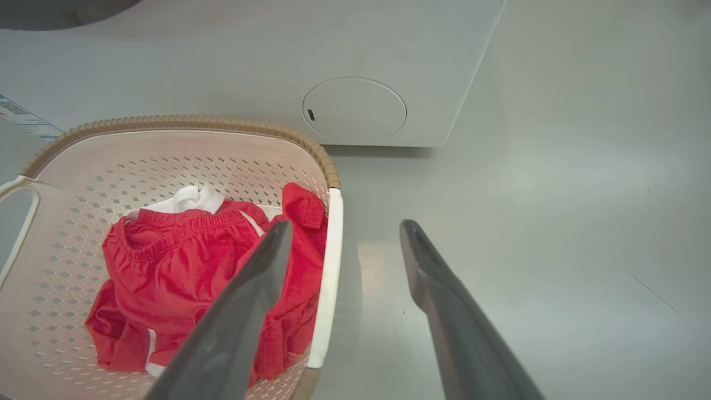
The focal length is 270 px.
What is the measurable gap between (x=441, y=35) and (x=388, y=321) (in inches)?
10.91

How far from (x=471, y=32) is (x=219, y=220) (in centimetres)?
28.3

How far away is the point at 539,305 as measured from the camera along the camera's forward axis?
30.0 centimetres

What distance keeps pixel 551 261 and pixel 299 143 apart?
310 mm

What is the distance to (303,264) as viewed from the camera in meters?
0.279

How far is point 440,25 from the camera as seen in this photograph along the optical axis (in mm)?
215

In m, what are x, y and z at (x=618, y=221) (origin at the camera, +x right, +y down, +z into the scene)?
(0.322, -0.002, 0.328)

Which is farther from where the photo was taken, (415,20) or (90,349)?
(90,349)

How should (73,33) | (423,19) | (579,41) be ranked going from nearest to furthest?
(423,19), (73,33), (579,41)

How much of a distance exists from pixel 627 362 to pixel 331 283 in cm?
33.7

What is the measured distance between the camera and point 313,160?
207 mm

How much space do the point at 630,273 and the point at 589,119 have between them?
220 mm

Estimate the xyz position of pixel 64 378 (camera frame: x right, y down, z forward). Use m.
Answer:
(-0.245, 0.130, 0.217)

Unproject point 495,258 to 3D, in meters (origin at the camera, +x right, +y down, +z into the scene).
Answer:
(0.164, 0.041, 0.322)

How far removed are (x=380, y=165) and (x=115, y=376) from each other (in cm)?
35.6

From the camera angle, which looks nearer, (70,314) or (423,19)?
(423,19)

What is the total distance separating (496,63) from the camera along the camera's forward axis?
1.397 feet

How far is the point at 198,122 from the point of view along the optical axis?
229mm

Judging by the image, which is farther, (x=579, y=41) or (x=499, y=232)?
(x=579, y=41)

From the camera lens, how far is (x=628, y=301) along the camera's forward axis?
0.970 feet

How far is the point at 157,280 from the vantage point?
0.881 ft

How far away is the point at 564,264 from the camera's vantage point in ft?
1.034

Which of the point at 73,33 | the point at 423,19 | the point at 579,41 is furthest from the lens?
the point at 579,41
